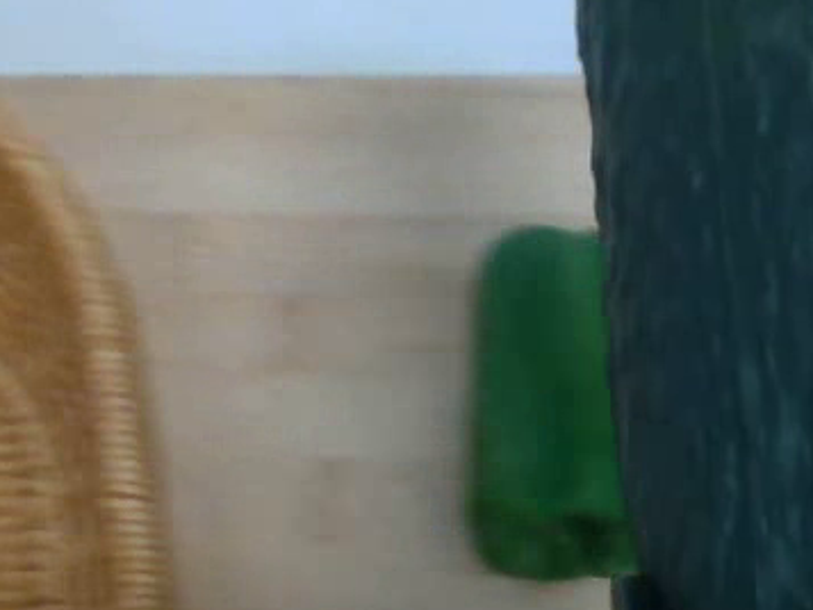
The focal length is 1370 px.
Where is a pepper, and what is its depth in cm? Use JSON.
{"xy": [543, 408], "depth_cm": 30.3}
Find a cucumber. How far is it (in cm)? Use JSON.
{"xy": [732, 363], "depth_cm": 17.5}
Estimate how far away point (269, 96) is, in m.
0.402
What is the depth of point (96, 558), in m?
0.340
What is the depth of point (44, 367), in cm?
35.1
